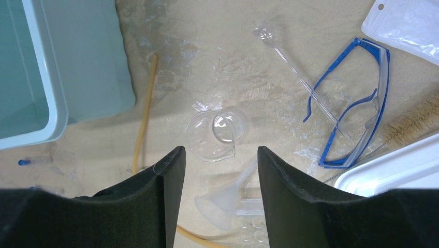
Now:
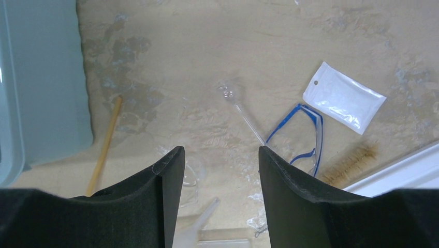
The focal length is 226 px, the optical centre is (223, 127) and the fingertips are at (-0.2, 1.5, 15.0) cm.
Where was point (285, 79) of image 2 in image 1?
[337, 9]
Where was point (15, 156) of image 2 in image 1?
[59, 110]
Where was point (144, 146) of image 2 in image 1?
[182, 103]
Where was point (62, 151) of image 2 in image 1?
[105, 109]
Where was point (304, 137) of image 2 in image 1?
[363, 80]
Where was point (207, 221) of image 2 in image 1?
[249, 178]
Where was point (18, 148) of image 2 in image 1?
[60, 102]
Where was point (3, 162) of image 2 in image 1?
[50, 114]
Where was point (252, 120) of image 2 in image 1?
[296, 65]
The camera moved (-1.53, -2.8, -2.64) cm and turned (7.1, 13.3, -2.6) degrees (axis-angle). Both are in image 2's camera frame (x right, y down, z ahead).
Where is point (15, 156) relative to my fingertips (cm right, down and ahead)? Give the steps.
Match in image 1: (59, 110)
Lens distortion: small
Without the rotation = (59, 110) rotated by (-7.1, -13.3, 2.6) degrees = (-38, 127)
Shift in x = -38 - 15 = -53 px
Pixels from centre = -38 - 223 = -261 px
Depth = (focal length * move right - pixels from centre * move ahead) / shift = (226 * (-1.53) - (-261) * (-2.64)) / (-53) = (-345.78 - 689.04) / (-53) = -1034.82 / (-53) = 19.5 cm
Right of the camera ≈ -18.3 cm
Down from the camera ≈ 2.5 cm
From the fingertips = (right, down, depth) - fingertips = (-18.3, 2.5, 19.5) - (-0.2, 1.5, 15.0) = (-18.1, 1.0, 4.5) cm
Between the fingers? no
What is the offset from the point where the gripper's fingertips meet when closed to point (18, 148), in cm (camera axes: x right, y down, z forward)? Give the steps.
Match in image 1: (60, 102)
Lens distortion: small
Without the rotation = (60, 102) rotated by (-7.1, -13.3, 2.6) degrees = (-34, 117)
Shift in x = -34 - 18 = -52 px
Pixels from centre = -34 - 223 = -257 px
Depth = (focal length * move right - pixels from centre * move ahead) / shift = (226 * (-1.53) - (-257) * (-2.64)) / (-52) = (-345.78 - 678.48) / (-52) = -1024.26 / (-52) = 19.7 cm
Right of the camera ≈ -18.2 cm
Down from the camera ≈ 1.8 cm
From the fingertips = (right, down, depth) - fingertips = (-18.2, 1.8, 19.7) - (-0.2, 1.5, 15.0) = (-18.0, 0.3, 4.7) cm
Between the fingers? no
